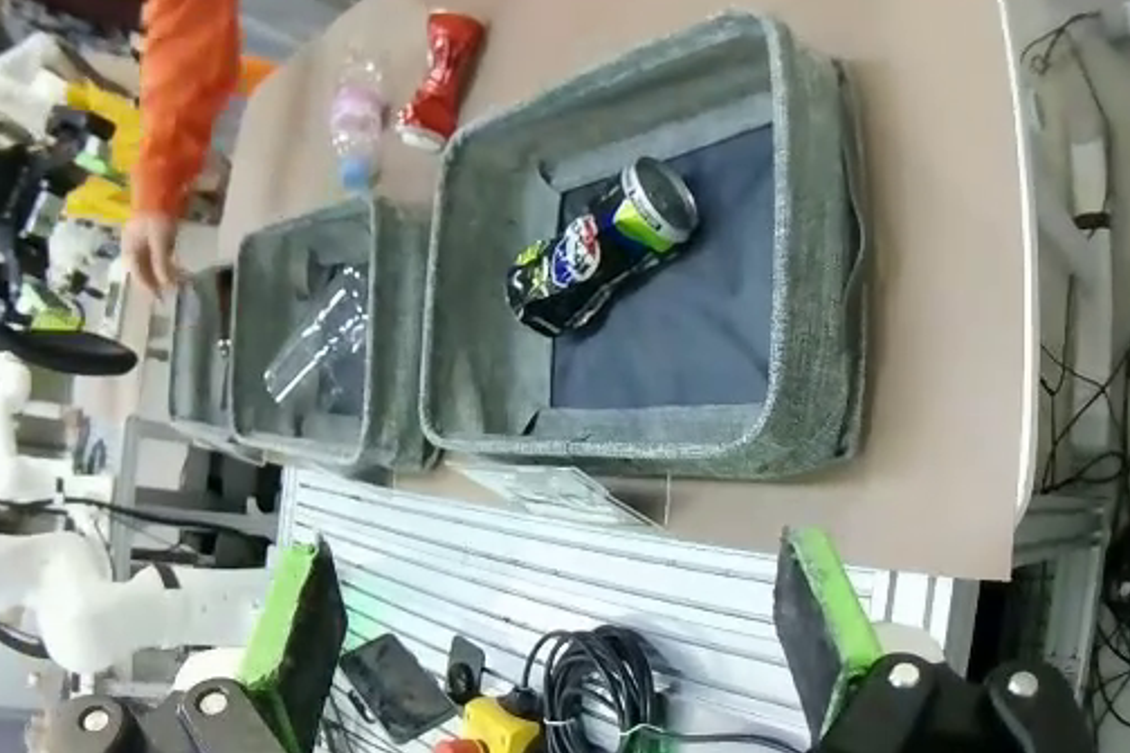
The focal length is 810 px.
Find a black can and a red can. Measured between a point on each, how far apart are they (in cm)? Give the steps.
Black can: at (641, 219), depth: about 46.3 cm
Red can: at (427, 122), depth: about 72.2 cm
Gap across the image: about 20.6 cm
Depth gap = 72.2 - 46.3 = 25.9 cm
Total distance = sqrt(gap across the image^2 + depth gap^2) = sqrt(20.6^2 + 25.9^2) = 33.1 cm
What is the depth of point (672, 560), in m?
0.65
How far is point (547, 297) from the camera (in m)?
0.52
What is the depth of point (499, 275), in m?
0.60
